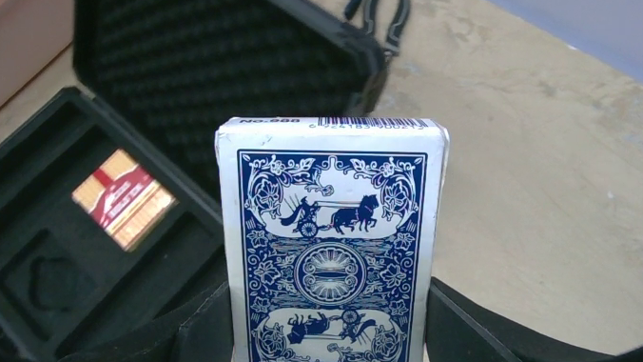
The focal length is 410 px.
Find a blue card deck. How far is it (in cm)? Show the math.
Location: (331, 181)
Endpoints: (225, 248), (430, 252)
Apparent size = sqrt((430 - 225)^2 + (252 - 248)^2) = 205 px
Physical size: about 6.3 cm
Depth = focal length * physical size / apparent size = 410 * 6.3 / 205 = 12.6 cm
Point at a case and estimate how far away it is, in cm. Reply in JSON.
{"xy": [207, 48], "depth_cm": 37.1}
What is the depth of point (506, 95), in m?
0.481
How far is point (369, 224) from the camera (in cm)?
12.3
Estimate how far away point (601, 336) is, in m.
0.389
